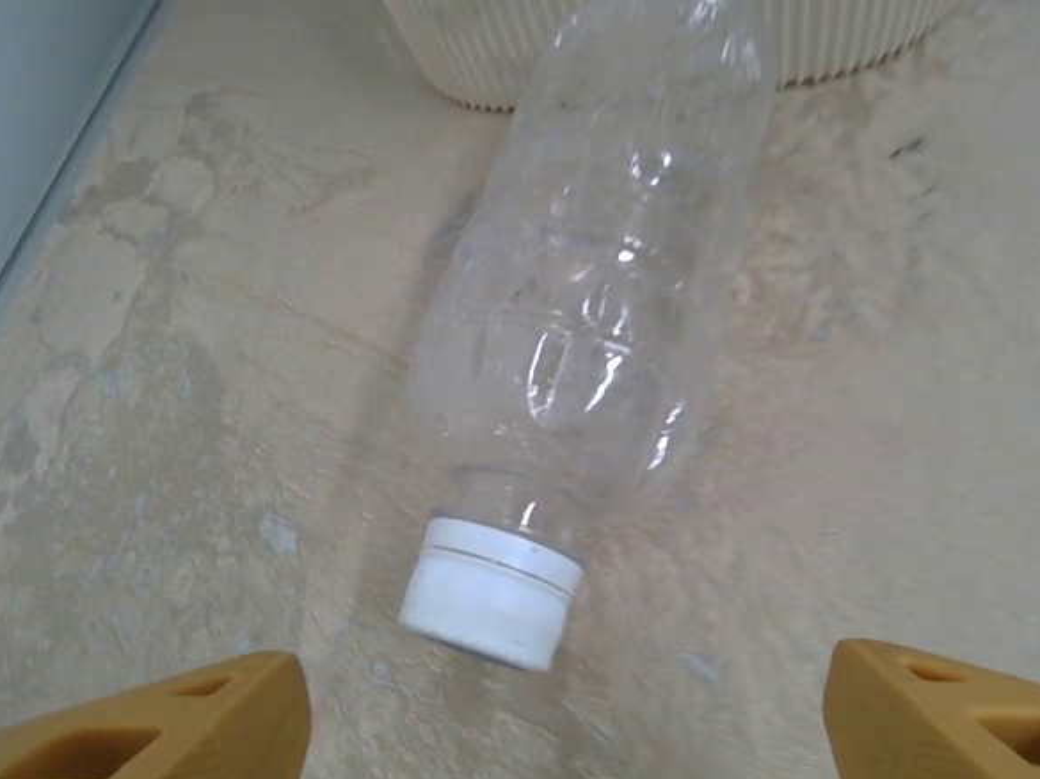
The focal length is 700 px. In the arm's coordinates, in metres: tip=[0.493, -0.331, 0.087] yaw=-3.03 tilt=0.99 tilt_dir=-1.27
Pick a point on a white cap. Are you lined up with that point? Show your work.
White cap: at (493, 589)
Where the gripper would land if lowered vertically: (638, 722)
Error right in the picture ≈ -0.016 m
Error up in the picture ≈ 0.017 m
Picture right, in the arm's axes = (cos(yaw), sin(yaw)) = (cos(-3.03), sin(-3.03)) = (-0.994, -0.111)
Picture up, in the arm's axes = (-sin(yaw), cos(yaw)) = (0.111, -0.994)
Move = error right × picture right + error up × picture up = -0.016 × (-0.994, -0.111) + 0.017 × (0.111, -0.994) = (0.018, -0.015) m
Target = tip + move = (0.493, -0.331) + (0.018, -0.015) = (0.511, -0.346) m
Distance to move = √(0.018² + (-0.015)²) = 0.023 m
Lined up (within 0.02 m)? 0.023 ≥ 0.02, so no
